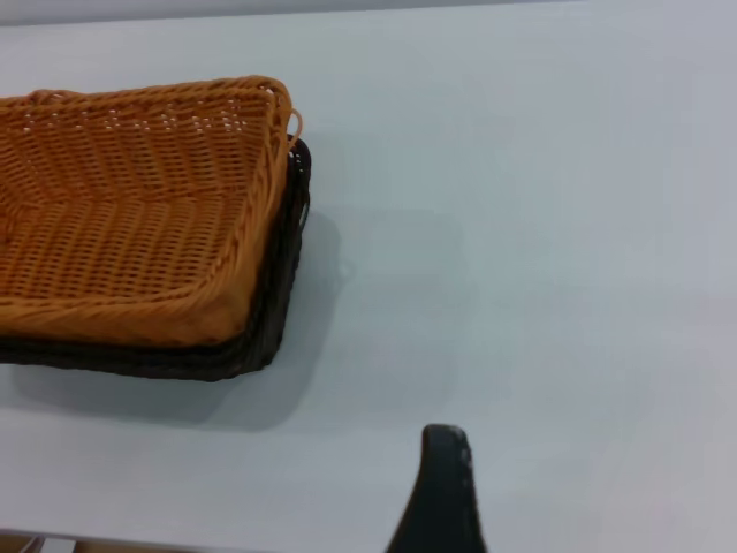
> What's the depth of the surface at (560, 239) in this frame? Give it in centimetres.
about 54.6 centimetres
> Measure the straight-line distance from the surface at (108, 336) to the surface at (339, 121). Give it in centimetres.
about 29.7 centimetres
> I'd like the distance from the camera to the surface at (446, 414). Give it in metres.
about 0.486 metres
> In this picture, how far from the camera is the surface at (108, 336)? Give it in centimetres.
about 45.0 centimetres
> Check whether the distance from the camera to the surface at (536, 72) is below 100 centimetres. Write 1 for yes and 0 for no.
1
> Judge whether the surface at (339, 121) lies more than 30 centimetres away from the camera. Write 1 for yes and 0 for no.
1
